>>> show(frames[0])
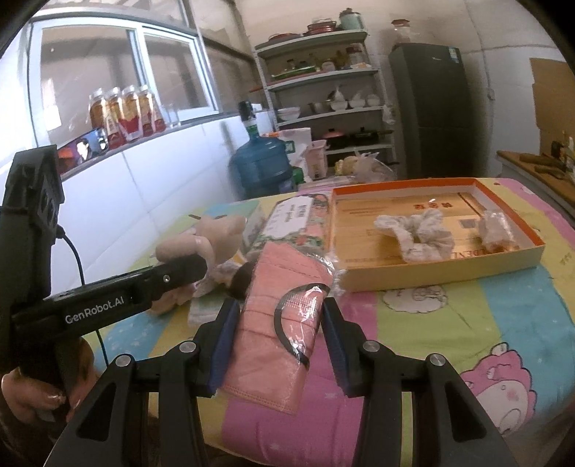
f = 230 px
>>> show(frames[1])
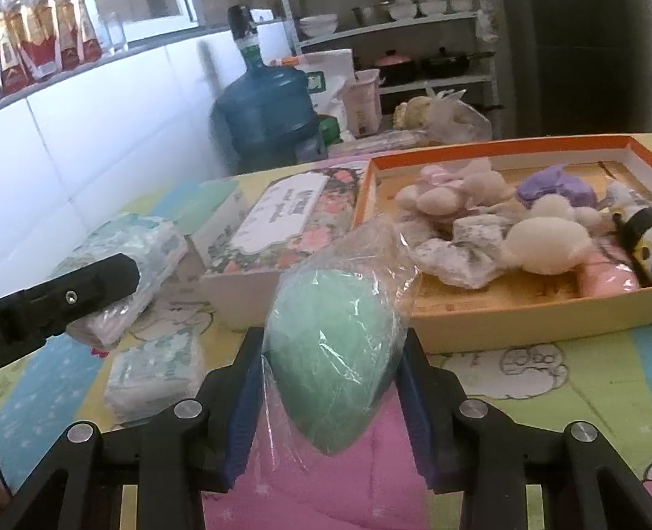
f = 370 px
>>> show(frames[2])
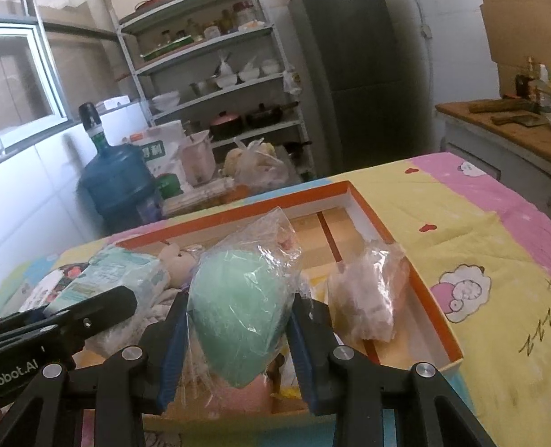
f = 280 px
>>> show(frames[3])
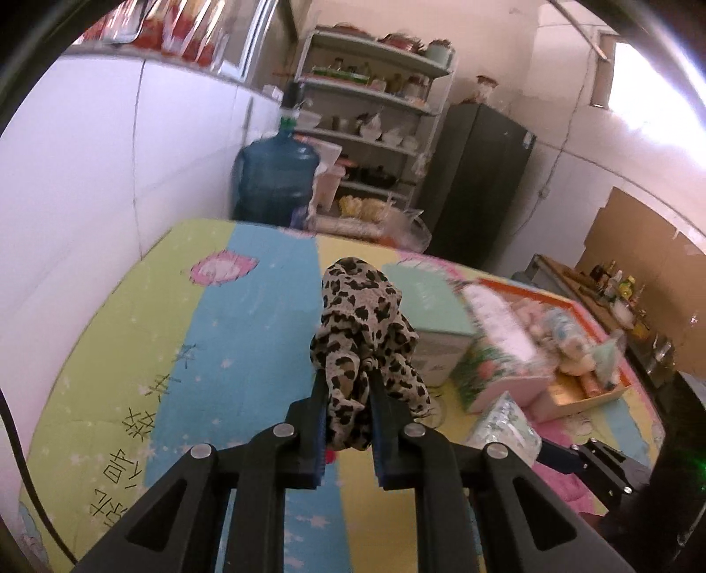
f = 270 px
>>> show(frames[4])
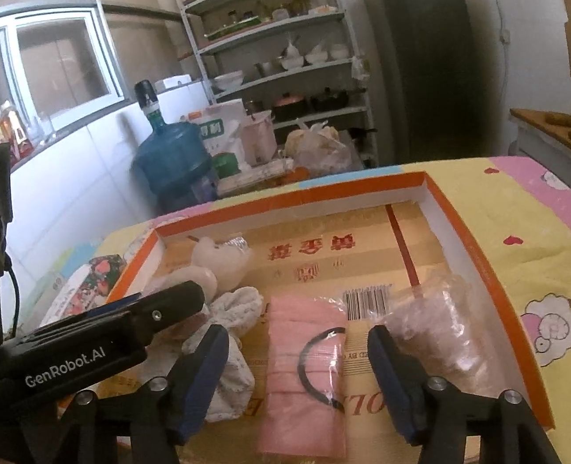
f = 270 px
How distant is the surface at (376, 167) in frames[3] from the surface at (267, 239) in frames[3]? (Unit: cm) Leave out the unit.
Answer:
181.4
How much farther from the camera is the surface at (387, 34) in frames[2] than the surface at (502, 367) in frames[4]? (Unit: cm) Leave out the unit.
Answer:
123.4
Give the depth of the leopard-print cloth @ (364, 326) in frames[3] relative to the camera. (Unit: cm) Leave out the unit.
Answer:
11.4
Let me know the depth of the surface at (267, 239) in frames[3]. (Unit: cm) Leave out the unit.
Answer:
36.4
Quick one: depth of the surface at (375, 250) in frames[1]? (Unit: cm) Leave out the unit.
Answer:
12.0
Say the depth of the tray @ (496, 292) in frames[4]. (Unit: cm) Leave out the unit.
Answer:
11.2
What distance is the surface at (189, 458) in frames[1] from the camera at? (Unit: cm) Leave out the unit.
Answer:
6.7
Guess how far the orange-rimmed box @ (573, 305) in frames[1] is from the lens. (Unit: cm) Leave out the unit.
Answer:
16.1
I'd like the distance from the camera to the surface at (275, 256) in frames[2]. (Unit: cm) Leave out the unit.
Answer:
11.4
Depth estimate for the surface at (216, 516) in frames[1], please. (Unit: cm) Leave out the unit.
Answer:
15.3
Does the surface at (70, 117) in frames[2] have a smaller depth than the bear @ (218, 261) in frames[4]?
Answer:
nope
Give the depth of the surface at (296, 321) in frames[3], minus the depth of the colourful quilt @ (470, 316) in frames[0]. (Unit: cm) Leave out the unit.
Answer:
10.2
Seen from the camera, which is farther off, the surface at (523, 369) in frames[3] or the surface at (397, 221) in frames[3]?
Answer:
surface at (397, 221) in frames[3]
